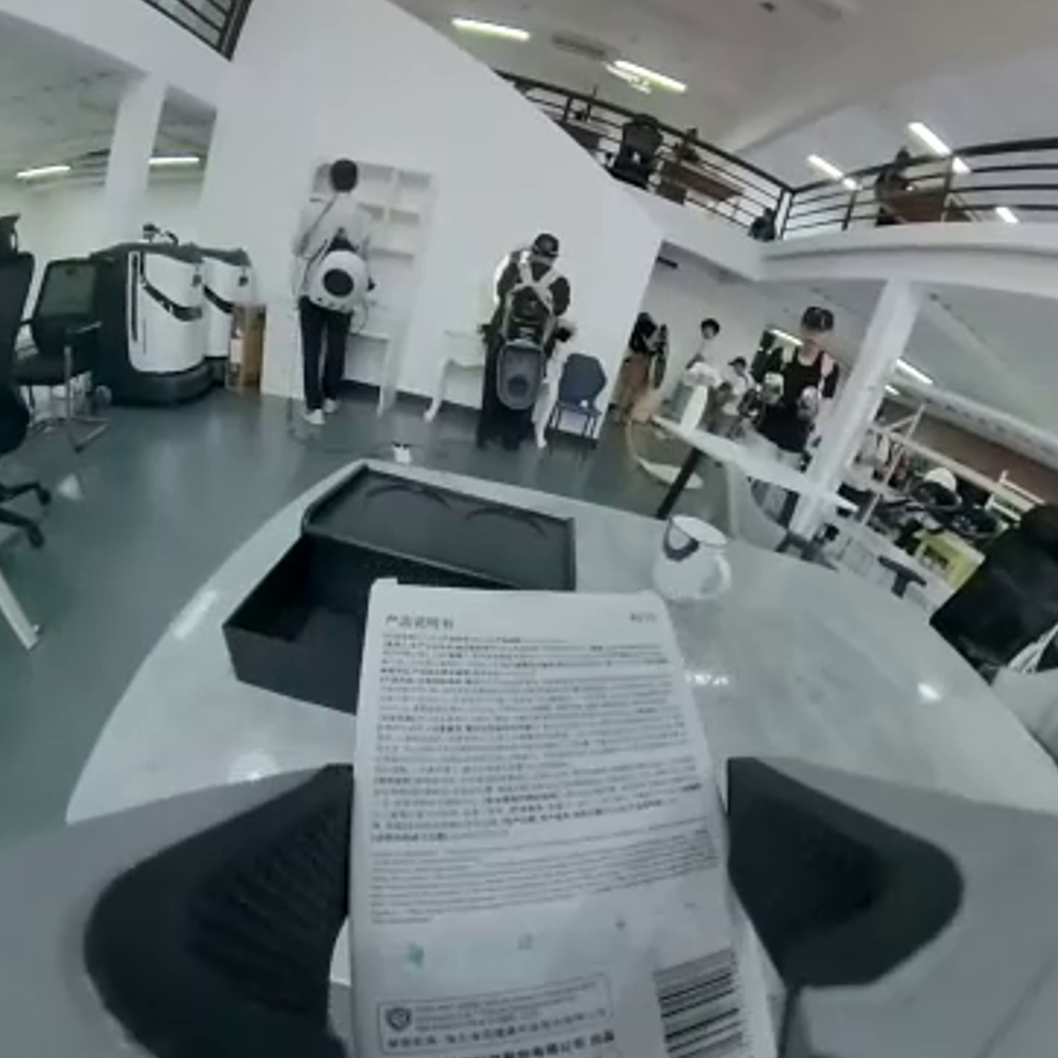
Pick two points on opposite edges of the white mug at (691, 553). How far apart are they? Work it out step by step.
True size ≈ 10.6 cm
Opposite edges: (691, 518), (691, 600)
Apparent size = 600 - 518 = 82 px
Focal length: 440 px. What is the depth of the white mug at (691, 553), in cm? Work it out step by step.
Depth = focal length · true size / apparent size = 440 · 10.6 / 82 = 56.9 cm
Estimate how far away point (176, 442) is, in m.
2.077
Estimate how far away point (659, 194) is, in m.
4.475
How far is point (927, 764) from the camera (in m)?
0.396
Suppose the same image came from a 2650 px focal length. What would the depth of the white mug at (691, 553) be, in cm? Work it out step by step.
Depth = focal length · true size / apparent size = 2650 · 10.6 / 82 = 342.6 cm
